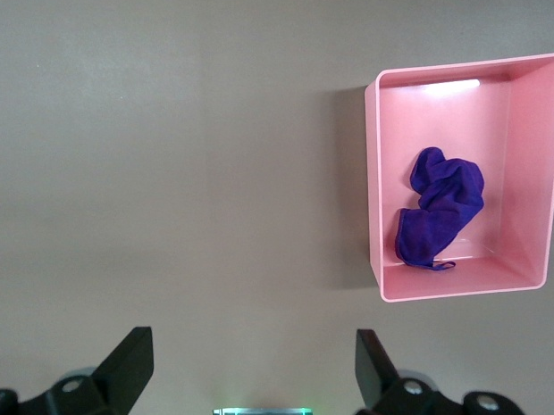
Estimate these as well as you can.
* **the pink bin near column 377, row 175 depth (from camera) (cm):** 46.7
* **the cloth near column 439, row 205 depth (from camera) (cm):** 52.3
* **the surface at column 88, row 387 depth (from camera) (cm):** 10.7
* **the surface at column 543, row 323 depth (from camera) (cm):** 62.5
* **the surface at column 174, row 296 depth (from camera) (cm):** 61.8
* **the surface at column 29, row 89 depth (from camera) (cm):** 53.0
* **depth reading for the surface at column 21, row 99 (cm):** 53.4
